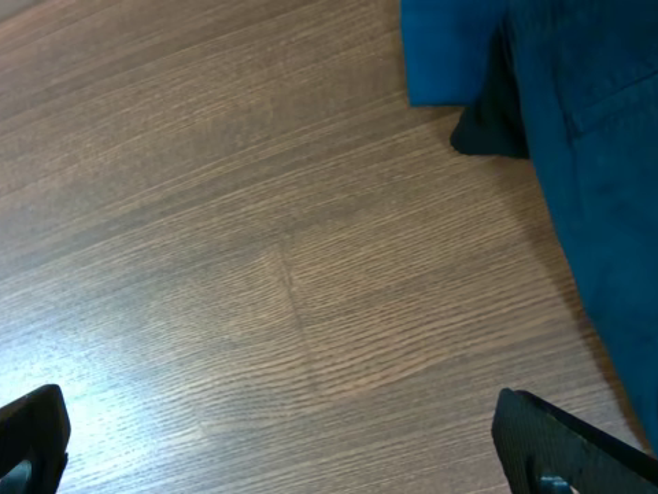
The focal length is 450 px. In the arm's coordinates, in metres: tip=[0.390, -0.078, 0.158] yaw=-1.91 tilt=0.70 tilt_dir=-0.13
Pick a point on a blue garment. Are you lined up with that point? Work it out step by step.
Blue garment: pixel (448, 26)
Going straight down, the gripper lands at: (343, 380)
Error right in the image: about 0.074 m
Error up in the image: about 0.216 m
Image right, in the arm's axes = (cos(yaw), sin(yaw)) = (cos(-1.91), sin(-1.91)) = (-0.333, -0.943)
Image up, in the arm's axes = (-sin(yaw), cos(yaw)) = (0.943, -0.333)
Move = error right * image right + error up * image up = 0.074 * (-0.333, -0.943) + 0.216 * (0.943, -0.333) = (0.179, -0.142) m
Goal = tip + move = (0.390, -0.078) + (0.179, -0.142) = (0.569, -0.220) m
Distance to move = sqrt(0.179^2 + (-0.142)^2) = 0.228 m
Lined up (within 0.02 m)? 0.228 >= 0.02, so no
